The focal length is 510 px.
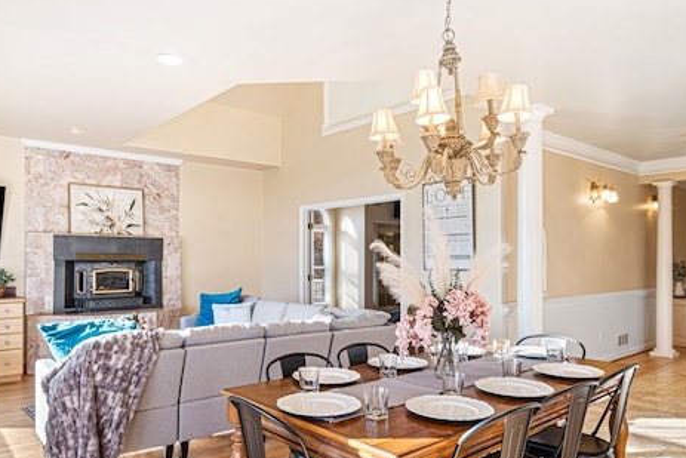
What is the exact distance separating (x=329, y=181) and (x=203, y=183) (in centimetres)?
194

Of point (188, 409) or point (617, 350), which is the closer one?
point (188, 409)

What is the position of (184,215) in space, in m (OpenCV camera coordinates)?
(-2.29, -0.19, 7.30)

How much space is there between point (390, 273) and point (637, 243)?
6519 mm

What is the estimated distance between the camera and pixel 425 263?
18.4 ft

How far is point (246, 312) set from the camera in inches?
239

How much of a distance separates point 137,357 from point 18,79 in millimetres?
2488

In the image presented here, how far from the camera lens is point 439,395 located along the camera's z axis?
2249mm

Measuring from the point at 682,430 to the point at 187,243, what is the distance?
6025 mm

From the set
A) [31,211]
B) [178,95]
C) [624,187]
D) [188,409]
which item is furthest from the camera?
[624,187]

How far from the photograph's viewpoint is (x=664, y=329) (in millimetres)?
7172

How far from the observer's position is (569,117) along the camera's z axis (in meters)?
5.12

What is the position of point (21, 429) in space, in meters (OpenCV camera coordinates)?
(-2.54, 1.58, 3.81)

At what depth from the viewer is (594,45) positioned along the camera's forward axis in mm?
3426

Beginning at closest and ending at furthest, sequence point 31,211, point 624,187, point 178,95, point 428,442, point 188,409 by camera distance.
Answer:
point 428,442, point 188,409, point 178,95, point 31,211, point 624,187

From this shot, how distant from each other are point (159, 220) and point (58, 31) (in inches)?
163

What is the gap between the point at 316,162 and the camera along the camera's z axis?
288 inches

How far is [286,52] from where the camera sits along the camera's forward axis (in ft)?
11.2

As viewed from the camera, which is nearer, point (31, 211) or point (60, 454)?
point (60, 454)

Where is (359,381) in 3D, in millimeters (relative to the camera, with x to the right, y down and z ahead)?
(77, 753, 2489)

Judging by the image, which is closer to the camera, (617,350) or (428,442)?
(428,442)

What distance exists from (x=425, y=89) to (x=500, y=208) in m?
2.77

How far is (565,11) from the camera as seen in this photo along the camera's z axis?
294 centimetres
